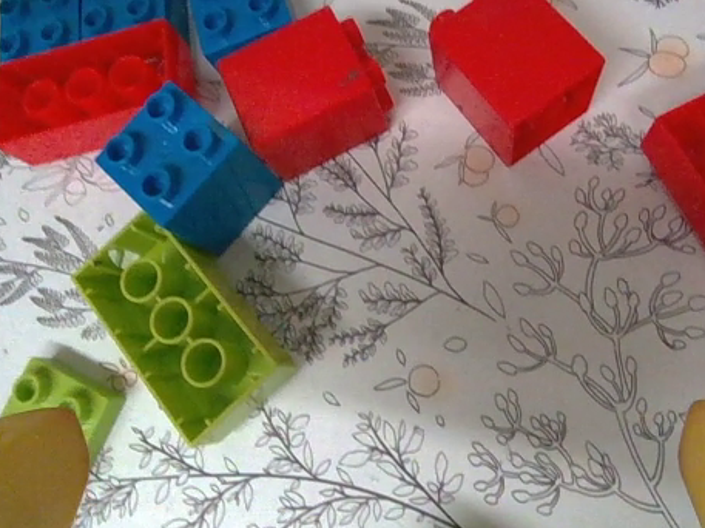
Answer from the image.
Question: With columns numbered from the left edge, is the column shift that would bring the lime green studded plastic brick at <195, 341> to the centre positive or negative?
A) positive
B) negative
Answer: A)

Question: Should a stitched panorama frame go on the left or right edge to reveal more space on the small blue lego at <239, 2>'s side of the gripper?
A) left
B) right
Answer: A)

